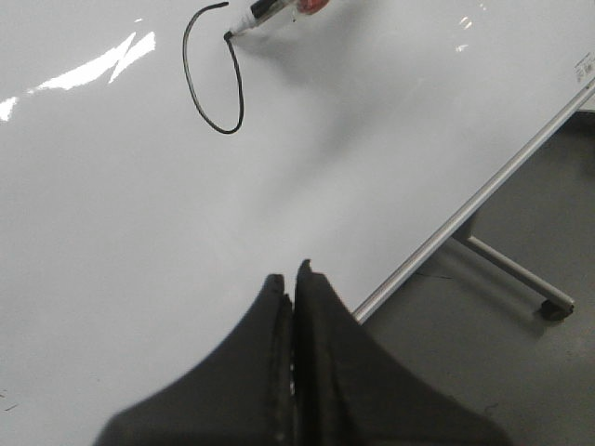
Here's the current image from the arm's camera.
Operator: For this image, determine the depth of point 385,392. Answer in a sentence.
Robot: From the look of it, point 385,392 is 68mm from the camera.
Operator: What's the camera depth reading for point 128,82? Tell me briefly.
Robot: Point 128,82 appears at a camera distance of 324mm.
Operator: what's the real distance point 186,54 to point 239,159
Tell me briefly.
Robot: Measured point to point, point 186,54 and point 239,159 are 89mm apart.
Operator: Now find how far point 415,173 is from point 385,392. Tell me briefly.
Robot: Measured point to point, point 385,392 and point 415,173 are 424mm apart.
